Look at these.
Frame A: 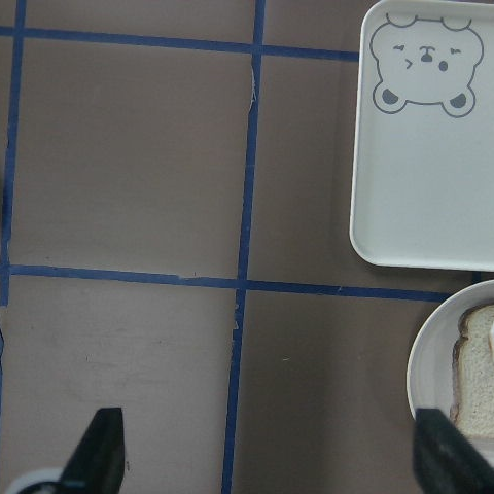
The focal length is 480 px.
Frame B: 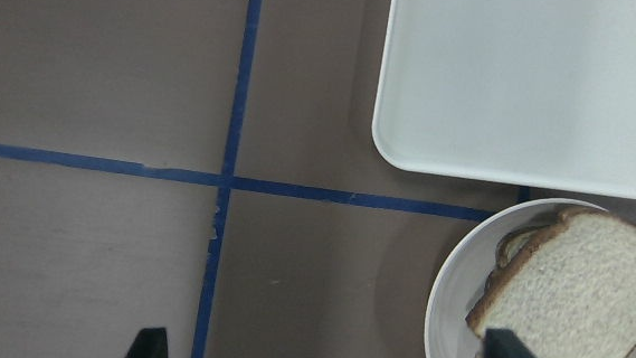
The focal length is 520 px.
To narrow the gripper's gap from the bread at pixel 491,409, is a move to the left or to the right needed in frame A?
right

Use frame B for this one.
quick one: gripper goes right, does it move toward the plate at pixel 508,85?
yes

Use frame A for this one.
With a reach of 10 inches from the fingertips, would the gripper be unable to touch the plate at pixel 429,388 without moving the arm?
yes

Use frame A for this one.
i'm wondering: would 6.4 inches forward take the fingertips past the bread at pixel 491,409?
no

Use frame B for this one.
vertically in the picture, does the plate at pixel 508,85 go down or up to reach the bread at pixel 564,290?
down

